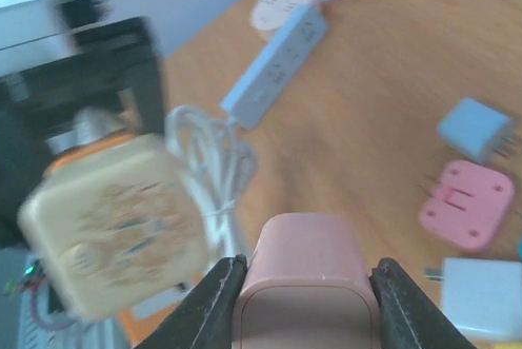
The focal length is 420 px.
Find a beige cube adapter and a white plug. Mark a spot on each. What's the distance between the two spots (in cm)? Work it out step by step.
Beige cube adapter: at (111, 220), depth ≈ 15.4 cm
White plug: at (484, 303), depth ≈ 26.2 cm
Gap across the image ≈ 20.2 cm
Depth gap = 26.2 - 15.4 = 10.8 cm
Total distance = √(gap across the image² + depth gap²) = √(20.2² + 10.8²) = 22.9 cm
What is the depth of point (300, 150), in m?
0.45
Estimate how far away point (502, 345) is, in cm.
22.0
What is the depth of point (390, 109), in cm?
42.1
